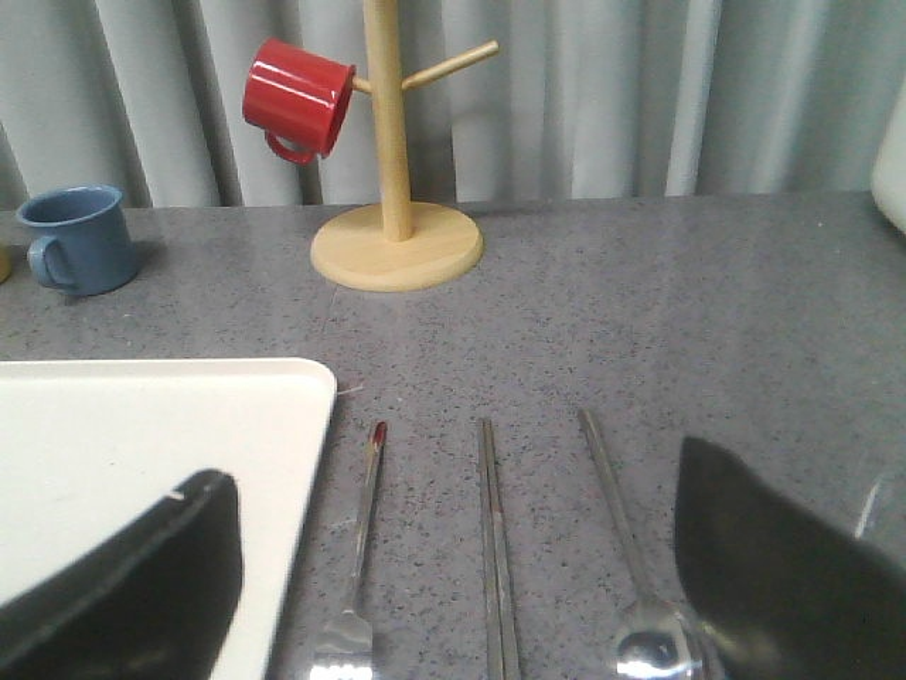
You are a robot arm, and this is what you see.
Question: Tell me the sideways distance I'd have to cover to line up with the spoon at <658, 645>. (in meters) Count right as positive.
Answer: 0.085

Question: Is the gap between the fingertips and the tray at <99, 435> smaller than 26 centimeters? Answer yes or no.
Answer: No

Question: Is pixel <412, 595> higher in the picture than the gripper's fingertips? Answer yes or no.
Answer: No

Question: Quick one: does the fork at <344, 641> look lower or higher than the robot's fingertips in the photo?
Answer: Lower

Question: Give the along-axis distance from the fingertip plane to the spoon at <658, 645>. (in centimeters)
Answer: 13.4

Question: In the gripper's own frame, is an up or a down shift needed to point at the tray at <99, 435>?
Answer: down

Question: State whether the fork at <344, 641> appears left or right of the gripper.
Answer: left

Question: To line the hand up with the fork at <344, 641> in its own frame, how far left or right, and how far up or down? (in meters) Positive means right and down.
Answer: [-0.049, 0.165]

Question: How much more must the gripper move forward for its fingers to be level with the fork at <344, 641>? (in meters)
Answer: 0.139

